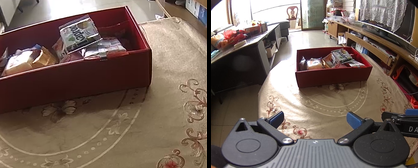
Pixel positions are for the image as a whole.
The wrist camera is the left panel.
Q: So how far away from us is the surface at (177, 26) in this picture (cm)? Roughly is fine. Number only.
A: 49
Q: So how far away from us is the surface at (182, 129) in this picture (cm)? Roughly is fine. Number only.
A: 29
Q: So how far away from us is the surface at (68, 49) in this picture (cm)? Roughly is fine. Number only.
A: 35
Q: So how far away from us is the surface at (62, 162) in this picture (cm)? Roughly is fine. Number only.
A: 27
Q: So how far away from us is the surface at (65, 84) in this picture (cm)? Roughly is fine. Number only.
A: 33
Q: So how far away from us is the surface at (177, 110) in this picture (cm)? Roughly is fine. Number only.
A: 31
